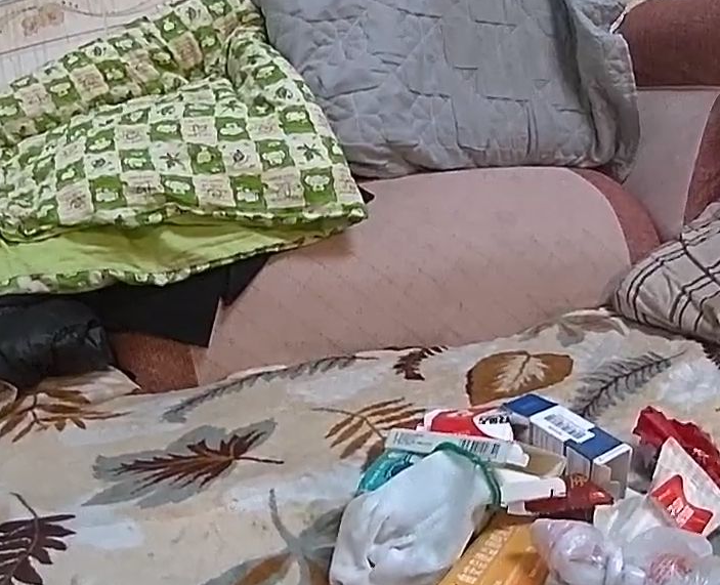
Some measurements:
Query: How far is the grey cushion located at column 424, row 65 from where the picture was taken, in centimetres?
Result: Maybe 86.7 cm.
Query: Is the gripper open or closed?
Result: No gripper is visible.
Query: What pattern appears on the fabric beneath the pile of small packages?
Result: The fabric has a pattern of large leaves in brown and grey tones on a beige background.
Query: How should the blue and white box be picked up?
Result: It should be grasped gently by its opposite sides so that the box is not crushed and nearby items are not disturbed.
